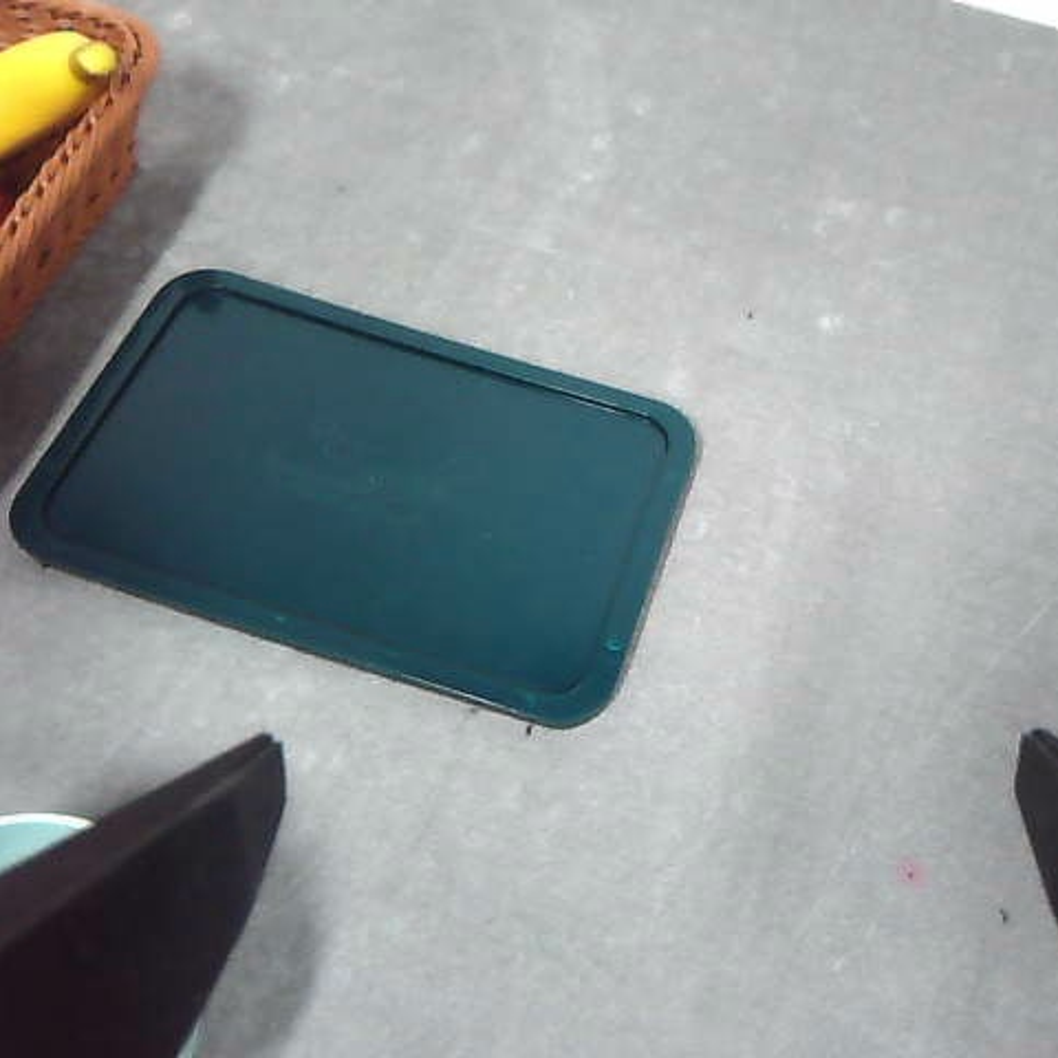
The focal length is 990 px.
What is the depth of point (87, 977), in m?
0.087
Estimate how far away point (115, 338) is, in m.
0.471
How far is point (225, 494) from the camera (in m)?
0.436
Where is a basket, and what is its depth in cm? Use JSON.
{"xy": [87, 166], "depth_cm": 44.4}
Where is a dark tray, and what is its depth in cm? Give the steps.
Pixel: (292, 468)
Opposite edges: (82, 402), (653, 579)
Size in the image = sqrt((653 - 82)**2 + (579 - 402)**2) = 598 px
Real size ~ 26.8 cm
Distance = focal length * real size / size in the image = 990 * 26.8 / 598 = 44.4 cm
